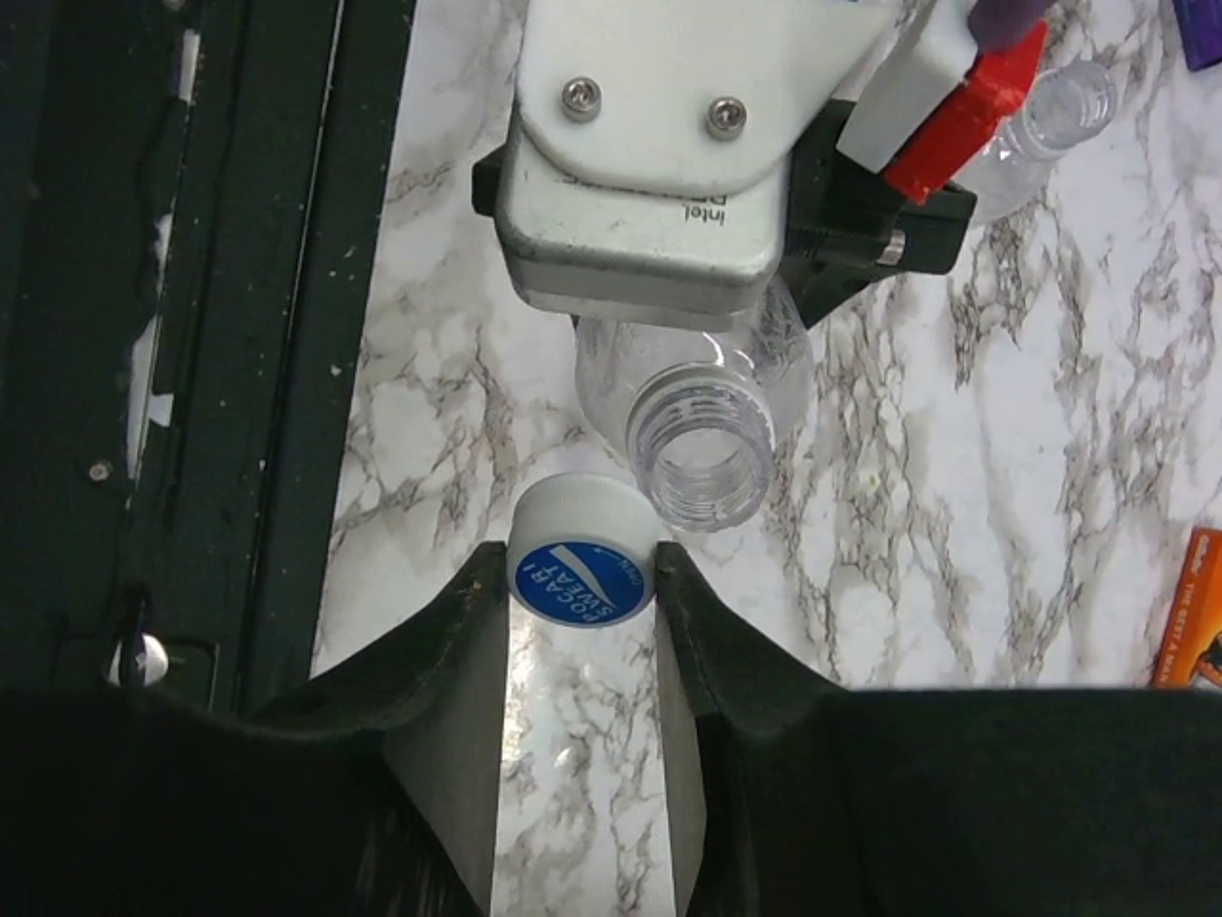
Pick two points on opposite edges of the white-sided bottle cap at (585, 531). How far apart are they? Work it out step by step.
Actual size ≈ 3.1 cm
Edge pixels: (572, 625), (594, 474)
Size in the image = √((594 − 572)² + (625 − 474)²) = 153 px
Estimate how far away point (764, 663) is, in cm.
8.6
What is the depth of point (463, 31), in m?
0.411
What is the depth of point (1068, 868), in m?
0.030
